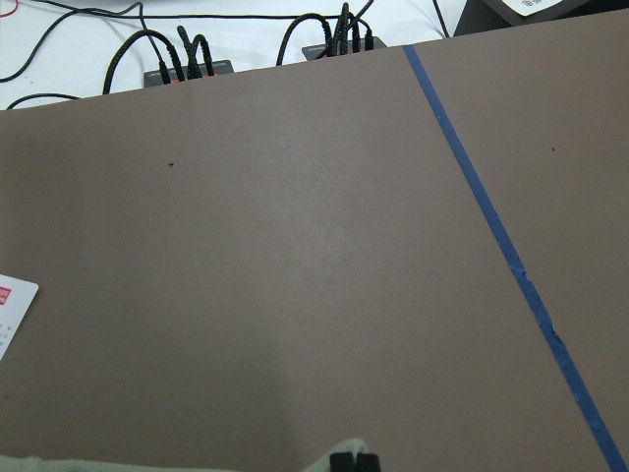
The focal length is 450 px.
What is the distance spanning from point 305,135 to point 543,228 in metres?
0.188

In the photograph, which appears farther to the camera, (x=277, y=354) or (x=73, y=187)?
(x=73, y=187)

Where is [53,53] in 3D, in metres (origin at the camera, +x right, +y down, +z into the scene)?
(-0.298, -0.206, 0.514)

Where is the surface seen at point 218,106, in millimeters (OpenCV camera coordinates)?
(-77, -101, 359)

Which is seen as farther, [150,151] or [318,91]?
[318,91]

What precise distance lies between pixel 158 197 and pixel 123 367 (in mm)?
117

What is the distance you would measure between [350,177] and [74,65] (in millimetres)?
374

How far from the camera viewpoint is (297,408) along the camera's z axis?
0.257 m

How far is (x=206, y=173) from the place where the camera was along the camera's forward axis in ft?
1.082

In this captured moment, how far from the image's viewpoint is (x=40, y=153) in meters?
0.328

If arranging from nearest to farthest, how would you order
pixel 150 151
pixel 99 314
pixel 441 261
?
pixel 99 314 < pixel 441 261 < pixel 150 151

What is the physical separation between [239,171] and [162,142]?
63 millimetres

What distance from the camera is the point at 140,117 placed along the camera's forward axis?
1.144 ft

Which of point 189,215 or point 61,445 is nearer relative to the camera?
point 61,445

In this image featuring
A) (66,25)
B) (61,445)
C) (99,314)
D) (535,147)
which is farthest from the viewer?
(66,25)

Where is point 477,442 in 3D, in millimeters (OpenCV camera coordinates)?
(92, 119, 259)

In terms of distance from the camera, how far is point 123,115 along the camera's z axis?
0.349m

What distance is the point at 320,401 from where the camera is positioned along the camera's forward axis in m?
0.260

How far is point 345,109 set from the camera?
1.197ft

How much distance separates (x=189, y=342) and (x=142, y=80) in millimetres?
330

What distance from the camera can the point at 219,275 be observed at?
0.293 m

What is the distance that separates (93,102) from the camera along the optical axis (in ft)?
1.158

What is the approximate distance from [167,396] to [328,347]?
0.097 metres
